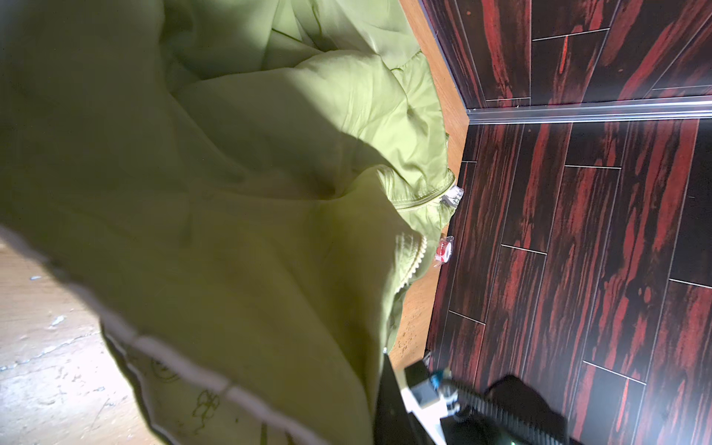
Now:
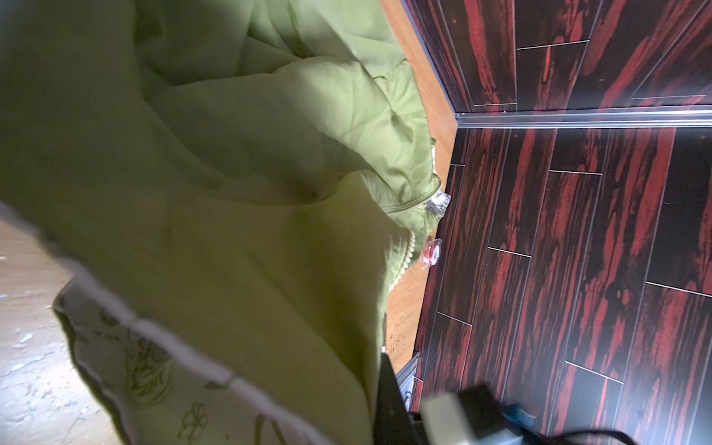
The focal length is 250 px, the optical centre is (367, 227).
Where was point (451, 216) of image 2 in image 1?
[463, 213]
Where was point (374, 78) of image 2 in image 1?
[391, 69]
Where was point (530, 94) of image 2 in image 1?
[545, 88]
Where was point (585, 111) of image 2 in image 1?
[602, 103]
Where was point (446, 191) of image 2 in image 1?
[459, 186]
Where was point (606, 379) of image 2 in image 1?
[628, 380]
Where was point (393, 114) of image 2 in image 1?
[408, 107]
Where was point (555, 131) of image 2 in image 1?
[571, 125]
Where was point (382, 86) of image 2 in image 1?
[399, 78]
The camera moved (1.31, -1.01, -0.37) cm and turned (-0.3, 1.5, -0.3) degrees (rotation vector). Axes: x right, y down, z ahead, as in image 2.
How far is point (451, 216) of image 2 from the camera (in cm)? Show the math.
In image 1: (463, 213)
Lens distortion: small
With the camera's turn undone = (463, 213) rotated by (0.3, -1.5, 0.3) degrees = (456, 212)
Disparity in x = 456 − 451 = 5 px, too small to triangulate
Depth ≈ 81.1 cm
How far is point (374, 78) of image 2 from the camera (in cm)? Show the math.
In image 1: (391, 69)
Lens distortion: small, but non-square pixels can throw off triangulation
Depth ≈ 33.5 cm
